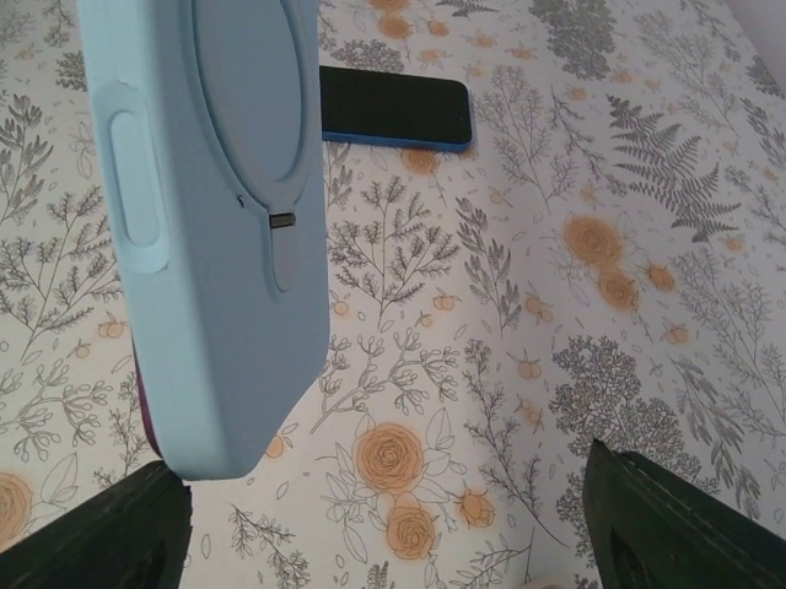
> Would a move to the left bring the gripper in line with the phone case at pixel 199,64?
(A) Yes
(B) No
(A) Yes
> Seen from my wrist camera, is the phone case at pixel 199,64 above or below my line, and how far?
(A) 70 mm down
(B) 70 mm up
(B) 70 mm up
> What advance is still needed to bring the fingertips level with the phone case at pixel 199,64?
19 mm
